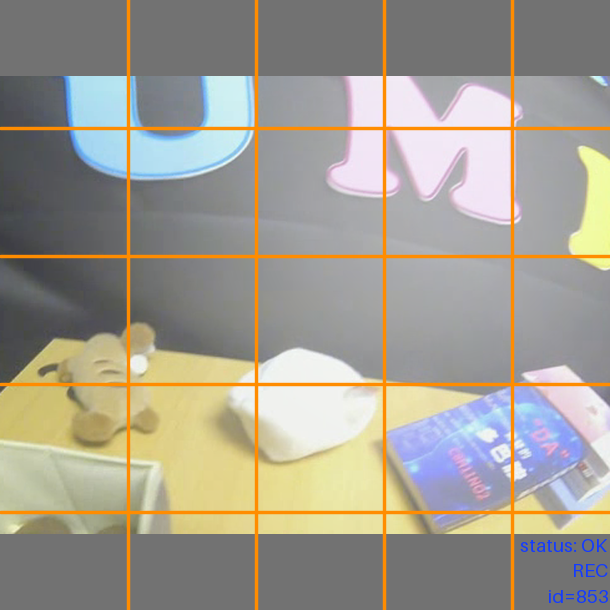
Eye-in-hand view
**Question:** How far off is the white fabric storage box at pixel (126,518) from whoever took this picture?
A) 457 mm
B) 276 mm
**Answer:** B

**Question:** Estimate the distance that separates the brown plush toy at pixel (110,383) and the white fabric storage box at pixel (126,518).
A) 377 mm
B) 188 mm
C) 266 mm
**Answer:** C

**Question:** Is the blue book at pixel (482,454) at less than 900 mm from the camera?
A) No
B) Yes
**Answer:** B

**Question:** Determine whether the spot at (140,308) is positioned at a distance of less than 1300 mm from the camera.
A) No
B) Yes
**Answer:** B

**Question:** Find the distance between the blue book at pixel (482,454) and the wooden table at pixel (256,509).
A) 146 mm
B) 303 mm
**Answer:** B

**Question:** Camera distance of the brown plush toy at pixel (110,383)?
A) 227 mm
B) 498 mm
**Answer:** B

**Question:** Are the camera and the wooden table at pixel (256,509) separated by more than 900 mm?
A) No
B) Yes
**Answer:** A

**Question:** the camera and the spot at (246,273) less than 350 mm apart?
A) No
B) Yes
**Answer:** A

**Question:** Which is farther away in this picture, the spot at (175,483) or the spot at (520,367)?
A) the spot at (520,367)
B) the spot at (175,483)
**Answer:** A

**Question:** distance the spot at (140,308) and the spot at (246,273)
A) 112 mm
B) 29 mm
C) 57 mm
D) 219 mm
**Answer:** D

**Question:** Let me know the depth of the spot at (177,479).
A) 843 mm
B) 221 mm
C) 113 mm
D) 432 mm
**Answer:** D

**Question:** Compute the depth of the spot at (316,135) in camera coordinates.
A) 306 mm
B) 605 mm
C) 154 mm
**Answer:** B

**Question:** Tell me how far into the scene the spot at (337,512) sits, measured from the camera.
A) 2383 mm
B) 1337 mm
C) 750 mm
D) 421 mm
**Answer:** D

